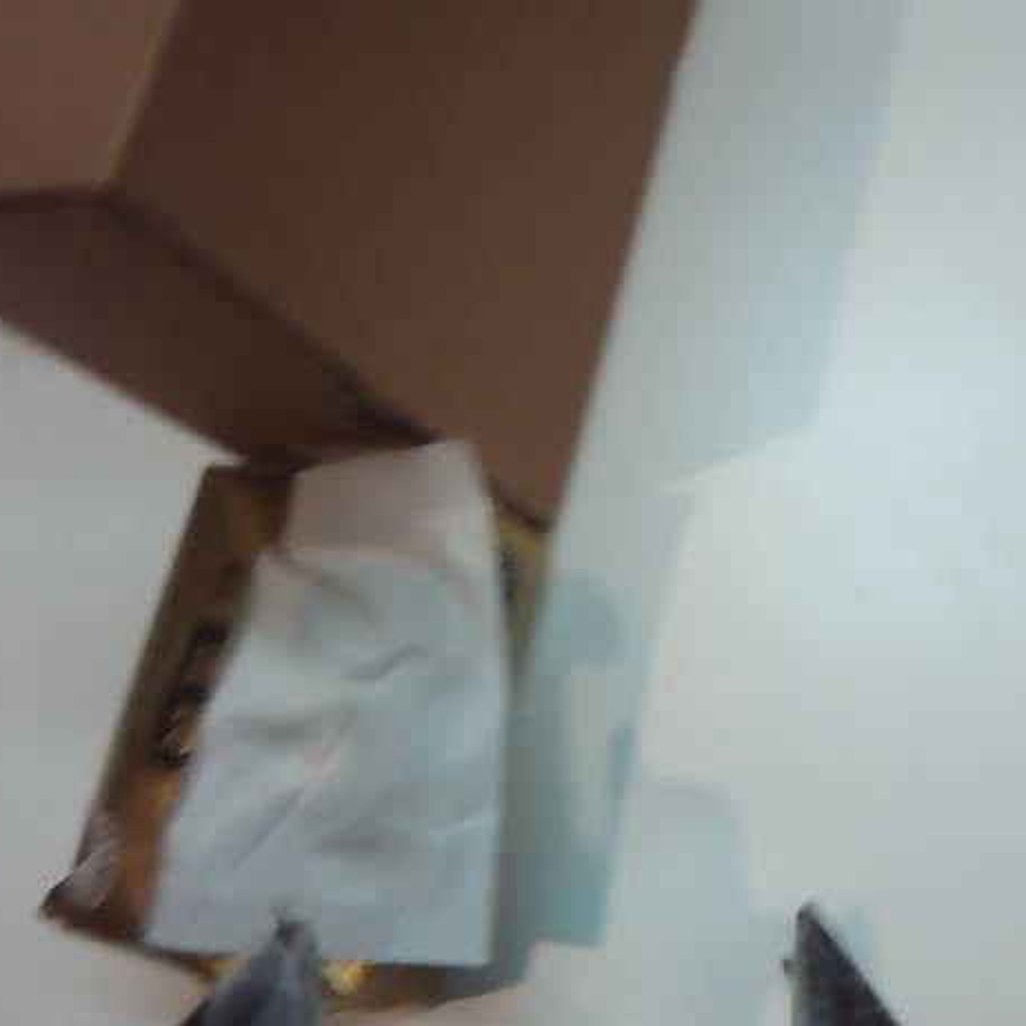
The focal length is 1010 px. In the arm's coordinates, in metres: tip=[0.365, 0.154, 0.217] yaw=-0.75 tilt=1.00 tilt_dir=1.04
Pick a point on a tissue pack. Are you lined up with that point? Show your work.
Tissue pack: pixel (312, 758)
Going straight down, the gripper lands at: (865, 958)
Gap right in the picture ≈ -0.128 m
Gap up in the picture ≈ 0.045 m
Picture right, in the arm's axes = (cos(yaw), sin(yaw)) = (cos(-0.75), sin(-0.75)) = (0.732, -0.682)
Picture up, in the arm's axes = (-sin(yaw), cos(yaw)) = (0.682, 0.732)
Move = gap right · picture right + gap up · picture up = -0.128 · (0.732, -0.682) + 0.045 · (0.682, 0.732) = (-0.063, 0.120) m
Target = tip + move = (0.365, 0.154) + (-0.063, 0.120) = (0.302, 0.274) m
Length of the move = √((-0.063)² + 0.120²) = 0.136 m
Lined up (within 0.02 m)? 0.136 ≥ 0.02, so no
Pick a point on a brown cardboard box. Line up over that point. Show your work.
Brown cardboard box: pixel (378, 223)
Going straight down, the gripper lands at: (865, 958)
Gap right in the picture ≈ -0.080 m
Gap up in the picture ≈ 0.152 m
Picture right, in the arm's axes = (cos(yaw), sin(yaw)) = (cos(-0.75), sin(-0.75)) = (0.732, -0.682)
Picture up, in the arm's axes = (-sin(yaw), cos(yaw)) = (0.682, 0.732)
Move = gap right · picture right + gap up · picture up = -0.080 · (0.732, -0.682) + 0.152 · (0.682, 0.732) = (0.045, 0.166) m
Target = tip + move = (0.365, 0.154) + (0.045, 0.166) = (0.410, 0.320) m
Length of the move = √(0.045² + 0.166²) = 0.172 m
Lined up to begin with (within 0.02 m)? 0.172 ≥ 0.02, so no
